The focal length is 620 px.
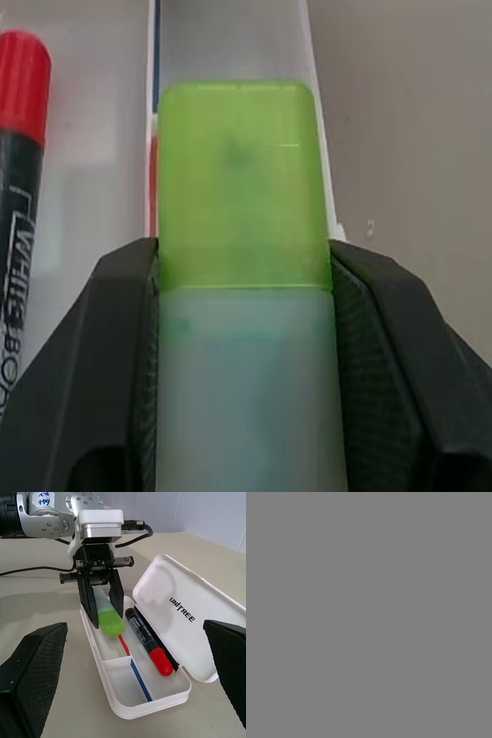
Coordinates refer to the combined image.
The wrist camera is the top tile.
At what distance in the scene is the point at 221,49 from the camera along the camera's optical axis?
0.548 ft

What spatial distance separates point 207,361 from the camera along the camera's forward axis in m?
0.087

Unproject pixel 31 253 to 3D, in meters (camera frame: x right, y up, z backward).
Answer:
(-0.051, -0.002, -0.143)

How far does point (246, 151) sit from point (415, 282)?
0.034 m

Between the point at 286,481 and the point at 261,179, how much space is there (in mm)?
44

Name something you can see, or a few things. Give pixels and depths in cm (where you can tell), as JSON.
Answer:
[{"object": "case", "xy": [292, 29]}, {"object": "green marker", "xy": [242, 310], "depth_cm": 8.9}]

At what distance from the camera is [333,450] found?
0.278ft

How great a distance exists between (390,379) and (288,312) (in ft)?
0.079

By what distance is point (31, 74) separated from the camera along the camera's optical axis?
0.482 ft

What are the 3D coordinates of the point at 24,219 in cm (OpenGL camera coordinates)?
(-4.9, 0.6, -13.4)

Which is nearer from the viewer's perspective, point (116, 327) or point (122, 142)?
point (116, 327)

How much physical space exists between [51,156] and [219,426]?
96mm

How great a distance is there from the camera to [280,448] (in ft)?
0.272

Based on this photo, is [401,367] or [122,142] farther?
[122,142]

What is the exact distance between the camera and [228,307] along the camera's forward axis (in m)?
0.090

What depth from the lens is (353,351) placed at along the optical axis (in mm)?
82

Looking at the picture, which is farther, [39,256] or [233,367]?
[39,256]

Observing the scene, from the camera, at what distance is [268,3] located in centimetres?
17.3
